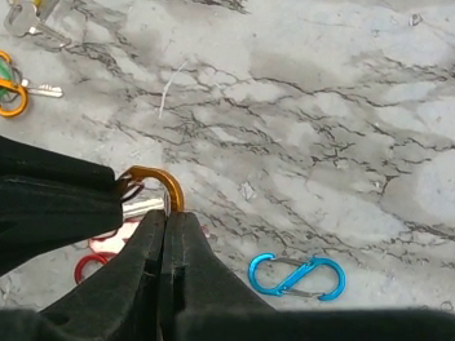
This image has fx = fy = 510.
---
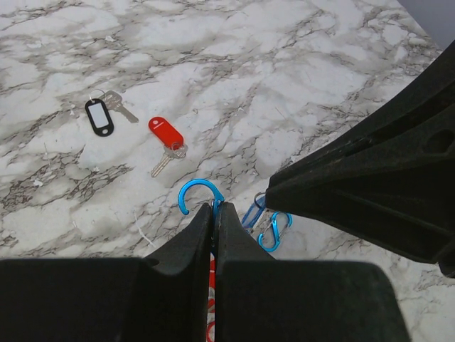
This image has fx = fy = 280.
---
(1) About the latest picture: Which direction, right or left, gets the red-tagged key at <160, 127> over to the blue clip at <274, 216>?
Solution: right
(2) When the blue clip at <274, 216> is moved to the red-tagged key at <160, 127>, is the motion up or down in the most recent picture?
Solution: up
